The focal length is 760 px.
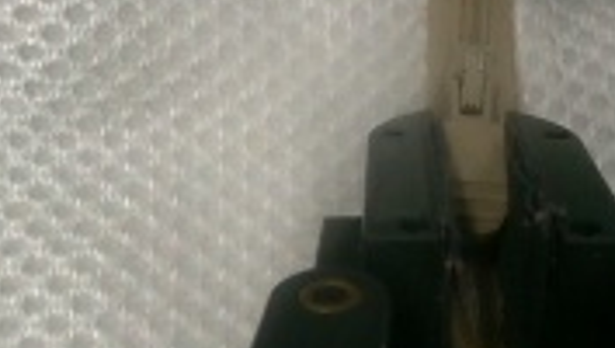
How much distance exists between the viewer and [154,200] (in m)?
0.12

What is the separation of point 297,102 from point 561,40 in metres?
0.04

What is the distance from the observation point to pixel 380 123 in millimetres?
101

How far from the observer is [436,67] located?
9.7cm

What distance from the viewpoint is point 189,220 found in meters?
0.11

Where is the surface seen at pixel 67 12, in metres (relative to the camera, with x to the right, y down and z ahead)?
(-0.035, -0.024, 0.115)

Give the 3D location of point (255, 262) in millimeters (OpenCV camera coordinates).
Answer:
(-7, 13, 114)

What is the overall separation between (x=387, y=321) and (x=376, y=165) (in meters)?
0.02

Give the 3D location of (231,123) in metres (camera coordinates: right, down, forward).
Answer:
(-0.011, -0.008, 0.115)

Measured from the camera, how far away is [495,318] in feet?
0.30

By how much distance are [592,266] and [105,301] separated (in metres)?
0.07

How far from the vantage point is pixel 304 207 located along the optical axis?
114mm

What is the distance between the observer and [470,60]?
0.10 meters

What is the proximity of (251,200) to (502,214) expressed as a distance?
1.57 inches

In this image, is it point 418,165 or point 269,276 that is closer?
point 418,165

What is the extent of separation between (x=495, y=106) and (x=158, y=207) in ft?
0.17

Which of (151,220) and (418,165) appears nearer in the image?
(418,165)

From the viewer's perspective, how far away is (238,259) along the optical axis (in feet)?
0.37

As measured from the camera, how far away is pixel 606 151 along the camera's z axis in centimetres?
11.2

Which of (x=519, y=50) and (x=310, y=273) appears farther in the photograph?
(x=519, y=50)
